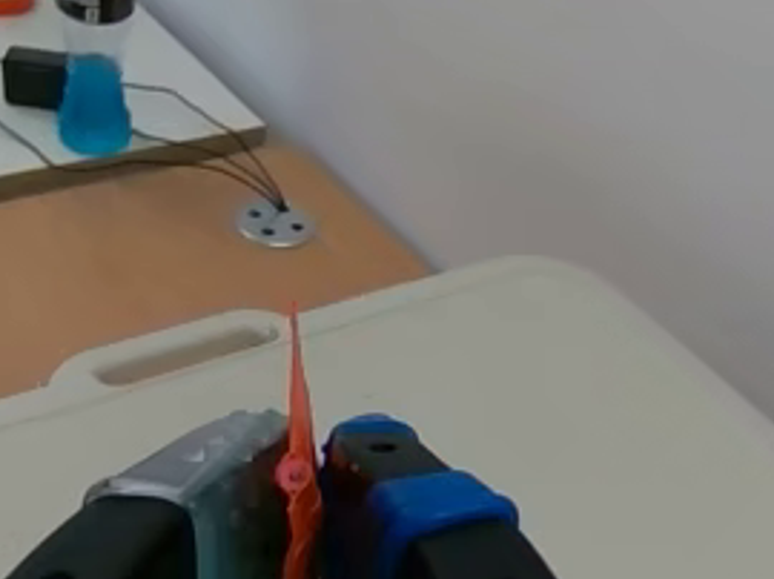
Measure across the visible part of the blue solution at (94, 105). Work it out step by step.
True size ≈ 9.3 cm
Opposite edges: (94, 55), (94, 156)
Size in pixels = 156 − 55 = 101 px
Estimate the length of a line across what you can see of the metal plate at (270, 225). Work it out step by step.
True size ≈ 7.3 cm
Opposite edges: (238, 219), (315, 232)
Size in pixels = √((315 − 238)² + (232 − 219)²) = 78 px
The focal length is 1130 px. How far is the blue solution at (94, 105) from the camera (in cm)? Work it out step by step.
Distance from the camera = focal length × true size ÷ size in pixels = 1130 × 9.3 ÷ 101 = 104.0 cm
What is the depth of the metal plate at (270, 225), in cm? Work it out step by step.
Distance from the camera = focal length × true size ÷ size in pixels = 1130 × 7.3 ÷ 78 = 105.8 cm
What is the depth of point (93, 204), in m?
1.044
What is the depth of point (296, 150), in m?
1.176
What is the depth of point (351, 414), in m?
0.584
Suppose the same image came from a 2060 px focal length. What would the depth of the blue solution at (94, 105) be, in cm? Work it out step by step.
Distance from the camera = focal length × true size ÷ size in pixels = 2060 × 9.3 ÷ 101 = 189.7 cm
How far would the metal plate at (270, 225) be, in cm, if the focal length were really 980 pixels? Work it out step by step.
Distance from the camera = focal length × true size ÷ size in pixels = 980 × 7.3 ÷ 78 = 91.7 cm
